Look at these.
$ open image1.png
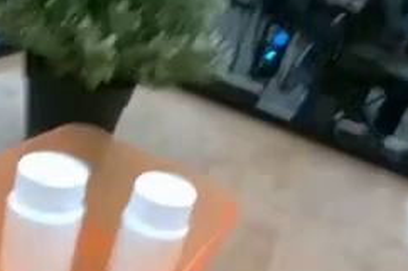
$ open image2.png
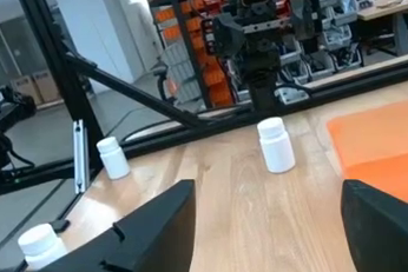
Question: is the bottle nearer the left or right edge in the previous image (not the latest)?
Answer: left

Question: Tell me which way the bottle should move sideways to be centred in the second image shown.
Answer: left

